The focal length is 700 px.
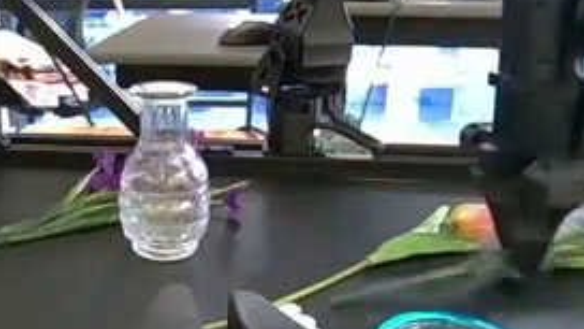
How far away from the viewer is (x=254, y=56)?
116.2cm

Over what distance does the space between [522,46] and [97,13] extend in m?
2.975

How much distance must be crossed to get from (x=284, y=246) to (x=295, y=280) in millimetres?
59

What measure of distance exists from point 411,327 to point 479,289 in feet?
1.088

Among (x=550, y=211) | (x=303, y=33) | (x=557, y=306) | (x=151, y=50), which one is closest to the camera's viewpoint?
(x=550, y=211)

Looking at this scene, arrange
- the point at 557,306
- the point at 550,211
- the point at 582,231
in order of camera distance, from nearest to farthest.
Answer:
the point at 550,211, the point at 557,306, the point at 582,231

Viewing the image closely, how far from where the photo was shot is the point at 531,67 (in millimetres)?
488

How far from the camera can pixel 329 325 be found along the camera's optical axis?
18.26 inches

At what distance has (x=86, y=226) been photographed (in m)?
0.591

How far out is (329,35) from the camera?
0.716 meters

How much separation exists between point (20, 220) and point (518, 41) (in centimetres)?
42.5

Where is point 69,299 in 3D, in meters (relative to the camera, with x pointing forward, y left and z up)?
(0.471, 0.157, -0.095)

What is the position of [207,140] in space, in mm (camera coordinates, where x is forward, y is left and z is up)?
(827, 103, 28)

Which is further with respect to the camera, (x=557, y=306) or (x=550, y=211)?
(x=557, y=306)

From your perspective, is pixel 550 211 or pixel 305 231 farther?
pixel 305 231

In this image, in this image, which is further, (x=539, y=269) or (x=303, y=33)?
(x=303, y=33)

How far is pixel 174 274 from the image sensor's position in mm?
520

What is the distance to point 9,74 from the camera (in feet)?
8.020

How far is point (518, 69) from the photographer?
493 millimetres

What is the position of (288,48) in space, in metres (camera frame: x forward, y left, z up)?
(0.723, 0.007, 0.116)

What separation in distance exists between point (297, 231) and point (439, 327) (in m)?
0.394

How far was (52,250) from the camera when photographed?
54.6cm

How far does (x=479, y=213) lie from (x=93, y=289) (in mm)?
319
